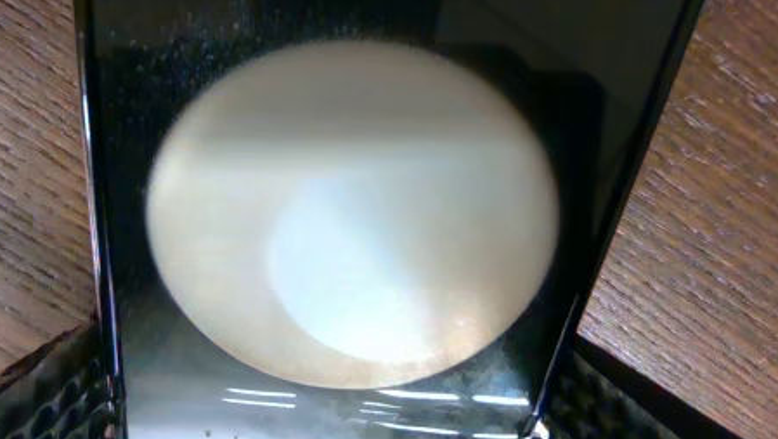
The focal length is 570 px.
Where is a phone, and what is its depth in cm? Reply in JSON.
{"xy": [356, 228], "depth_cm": 7.0}
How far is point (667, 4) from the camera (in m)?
0.07
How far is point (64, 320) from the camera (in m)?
0.10
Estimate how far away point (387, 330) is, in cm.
7.6
